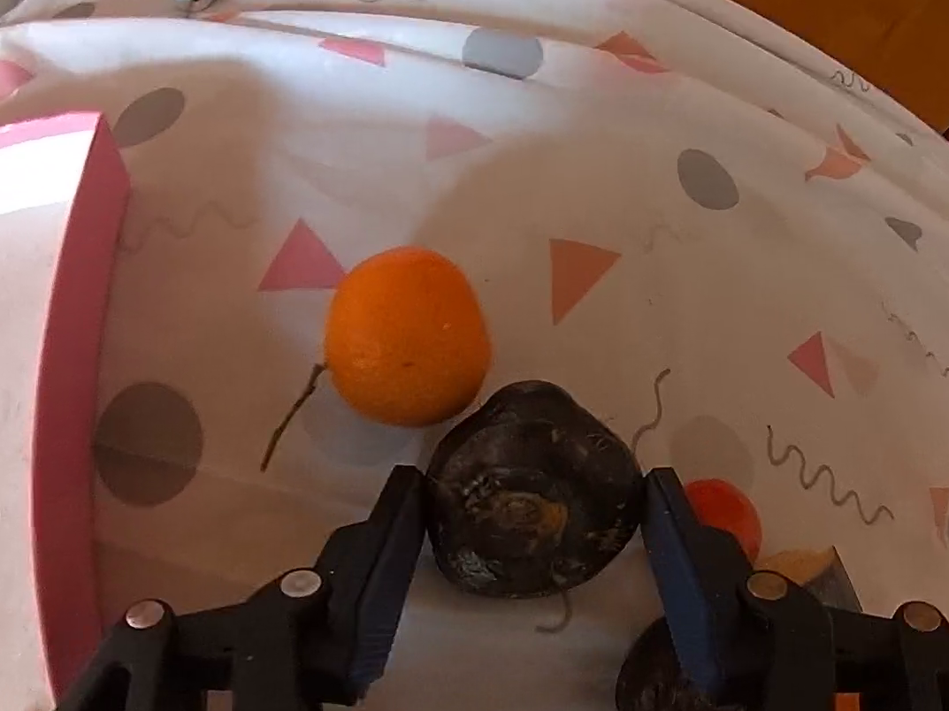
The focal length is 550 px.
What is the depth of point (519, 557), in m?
0.11
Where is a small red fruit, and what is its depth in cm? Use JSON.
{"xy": [727, 508], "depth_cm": 12.4}
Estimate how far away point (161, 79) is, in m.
0.15
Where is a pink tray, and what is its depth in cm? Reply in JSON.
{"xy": [86, 340], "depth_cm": 10.0}
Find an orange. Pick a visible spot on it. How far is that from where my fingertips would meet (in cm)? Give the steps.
Where the fingertips would meet: at (530, 479), depth ~ 13.1 cm
Orange: at (406, 336), depth ~ 10.8 cm
Forward = object depth - fingertip depth = 10.8 - 13.1 = -2.3 cm
Right of the fingertips ~ -2.5 cm
Down from the fingertips ~ -3.5 cm
Straight-line distance = sqrt(forward**2 + right**2 + down**2) = sqrt((-2.3)**2 + (-2.5)**2 + (-3.5)**2) = 4.9 cm
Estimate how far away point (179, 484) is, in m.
0.10
